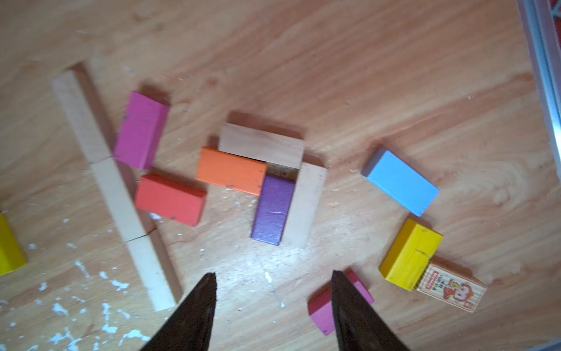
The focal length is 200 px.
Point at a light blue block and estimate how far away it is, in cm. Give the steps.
Location: (386, 171)
Edges: (371, 160), (430, 204)
Size in the image = √((430 - 371)² + (204 - 160)²) = 74 px
Physical size ≈ 6.5 cm
Depth = focal length × physical size / size in the image = 200 × 6.5 / 74 = 17.6 cm
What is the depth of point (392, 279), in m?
0.190
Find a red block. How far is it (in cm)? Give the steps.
Location: (164, 198)
Edges: (137, 188), (202, 211)
Size in the image = √((202 - 137)² + (211 - 188)²) = 69 px
Physical size ≈ 6.4 cm
Depth = focal length × physical size / size in the image = 200 × 6.4 / 69 = 18.6 cm
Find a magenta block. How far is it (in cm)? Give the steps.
Location: (147, 112)
Edges: (130, 166), (151, 99)
Size in the image = √((151 - 130)² + (166 - 99)²) = 70 px
Physical size ≈ 6.0 cm
Depth = focal length × physical size / size in the image = 200 × 6.0 / 70 = 17.1 cm
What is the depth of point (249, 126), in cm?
18.8
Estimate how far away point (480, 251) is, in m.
0.199
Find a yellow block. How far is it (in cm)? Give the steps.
Location: (417, 242)
Edges: (393, 284), (425, 227)
Size in the image = √((425 - 393)² + (284 - 227)²) = 65 px
Physical size ≈ 5.9 cm
Depth = focal length × physical size / size in the image = 200 × 5.9 / 65 = 18.2 cm
